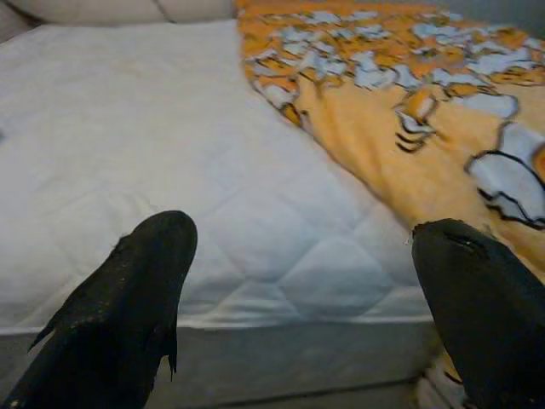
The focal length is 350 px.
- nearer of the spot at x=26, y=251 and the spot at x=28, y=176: spot at x=26, y=251
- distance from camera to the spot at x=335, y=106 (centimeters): 55
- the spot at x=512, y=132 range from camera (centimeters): 47
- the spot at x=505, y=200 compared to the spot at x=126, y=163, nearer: spot at x=505, y=200
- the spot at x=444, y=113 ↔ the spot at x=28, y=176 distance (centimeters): 60
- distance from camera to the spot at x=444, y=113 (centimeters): 51
